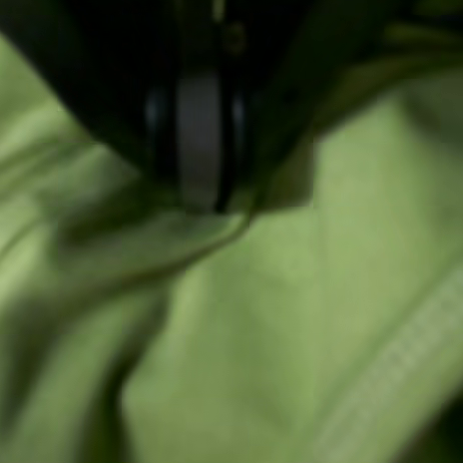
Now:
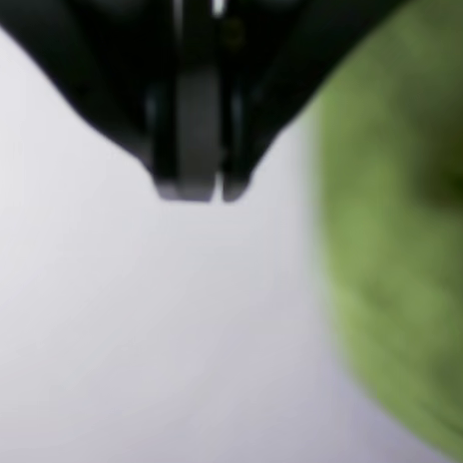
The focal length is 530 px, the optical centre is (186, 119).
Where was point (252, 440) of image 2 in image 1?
out of view
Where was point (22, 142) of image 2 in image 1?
out of view
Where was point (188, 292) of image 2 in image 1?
out of view
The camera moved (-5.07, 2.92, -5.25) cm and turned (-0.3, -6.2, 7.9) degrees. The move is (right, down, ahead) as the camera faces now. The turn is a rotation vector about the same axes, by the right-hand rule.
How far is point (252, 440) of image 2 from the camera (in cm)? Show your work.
In image 1: out of view, so can't triangulate
Estimated depth ≈ 20.8 cm
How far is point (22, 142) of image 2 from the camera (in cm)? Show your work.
In image 1: out of view, so can't triangulate
Estimated depth ≈ 19.2 cm
